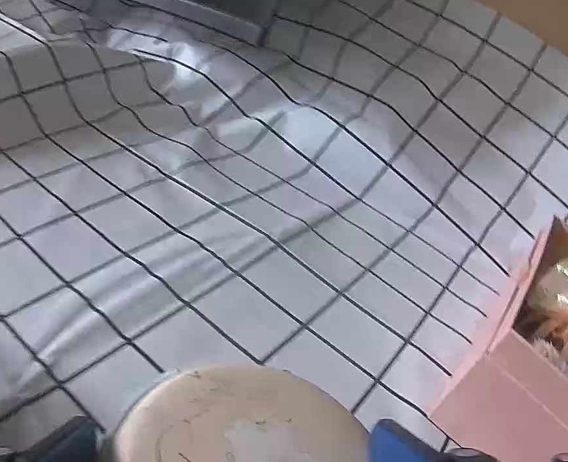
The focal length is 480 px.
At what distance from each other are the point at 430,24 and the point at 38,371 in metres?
0.40

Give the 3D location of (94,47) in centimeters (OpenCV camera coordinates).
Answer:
(-15.7, -16.4, 38.0)

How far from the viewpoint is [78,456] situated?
0.332 feet

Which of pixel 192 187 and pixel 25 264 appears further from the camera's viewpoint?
pixel 192 187

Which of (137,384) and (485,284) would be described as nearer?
(137,384)

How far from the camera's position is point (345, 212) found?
0.35 meters

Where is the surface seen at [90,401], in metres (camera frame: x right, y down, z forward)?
(-0.077, 0.066, 0.174)

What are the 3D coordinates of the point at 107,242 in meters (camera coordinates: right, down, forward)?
(-0.094, 0.005, 0.252)

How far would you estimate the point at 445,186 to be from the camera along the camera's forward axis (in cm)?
37.3

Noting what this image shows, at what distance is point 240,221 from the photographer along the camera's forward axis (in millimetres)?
303

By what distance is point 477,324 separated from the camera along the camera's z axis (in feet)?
0.97

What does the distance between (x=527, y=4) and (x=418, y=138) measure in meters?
0.16

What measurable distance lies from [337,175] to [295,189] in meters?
0.04

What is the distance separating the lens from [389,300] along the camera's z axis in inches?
11.38

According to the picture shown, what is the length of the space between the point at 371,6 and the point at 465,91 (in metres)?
0.12

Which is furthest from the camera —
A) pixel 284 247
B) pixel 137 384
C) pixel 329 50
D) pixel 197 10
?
pixel 329 50

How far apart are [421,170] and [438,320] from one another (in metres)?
0.13

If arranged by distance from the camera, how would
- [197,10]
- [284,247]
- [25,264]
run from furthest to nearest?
[197,10] > [284,247] > [25,264]

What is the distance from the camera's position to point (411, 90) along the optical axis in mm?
383

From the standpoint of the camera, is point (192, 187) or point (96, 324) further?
point (192, 187)

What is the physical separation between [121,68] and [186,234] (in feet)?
0.67

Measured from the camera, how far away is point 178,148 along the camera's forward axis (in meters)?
0.35

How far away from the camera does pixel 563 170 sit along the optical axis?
34.8cm
